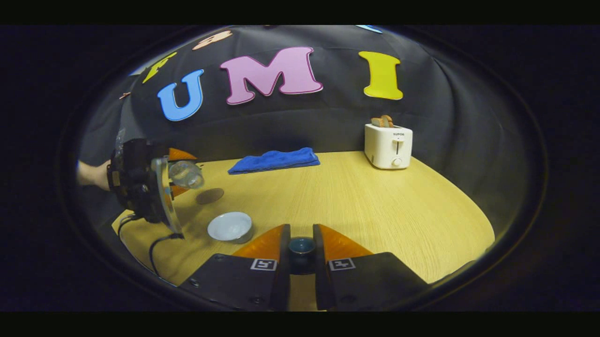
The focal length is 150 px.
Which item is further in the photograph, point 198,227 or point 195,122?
point 195,122

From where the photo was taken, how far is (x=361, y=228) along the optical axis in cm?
23.8

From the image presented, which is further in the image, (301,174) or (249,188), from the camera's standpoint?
(301,174)

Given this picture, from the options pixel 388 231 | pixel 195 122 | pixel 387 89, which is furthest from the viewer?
pixel 195 122

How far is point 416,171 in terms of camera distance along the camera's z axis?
39.0 centimetres

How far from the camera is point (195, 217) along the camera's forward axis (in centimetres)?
30.5

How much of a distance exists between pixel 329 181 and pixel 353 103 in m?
0.364

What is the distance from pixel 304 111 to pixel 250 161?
0.325m

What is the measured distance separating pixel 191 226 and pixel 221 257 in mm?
316

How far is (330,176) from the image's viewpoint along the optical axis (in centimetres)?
44.7

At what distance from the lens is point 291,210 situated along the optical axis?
0.320m

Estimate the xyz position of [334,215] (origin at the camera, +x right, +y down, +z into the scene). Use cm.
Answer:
(6.8, 10.0, 28.6)

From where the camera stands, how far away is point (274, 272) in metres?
0.060

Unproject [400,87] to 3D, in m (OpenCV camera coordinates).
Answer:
(0.411, -0.396, 0.417)

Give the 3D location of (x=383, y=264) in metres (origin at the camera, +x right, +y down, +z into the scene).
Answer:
(0.047, 0.059, 0.059)

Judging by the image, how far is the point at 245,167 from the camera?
55.0 cm

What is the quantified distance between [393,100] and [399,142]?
0.270 metres

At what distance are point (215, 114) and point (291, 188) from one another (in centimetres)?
50.1

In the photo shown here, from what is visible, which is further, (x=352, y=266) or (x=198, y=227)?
(x=198, y=227)

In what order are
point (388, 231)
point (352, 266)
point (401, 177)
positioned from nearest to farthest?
1. point (352, 266)
2. point (388, 231)
3. point (401, 177)

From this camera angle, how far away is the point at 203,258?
189mm

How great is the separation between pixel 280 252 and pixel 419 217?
11.37 inches

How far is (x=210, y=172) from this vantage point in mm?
597
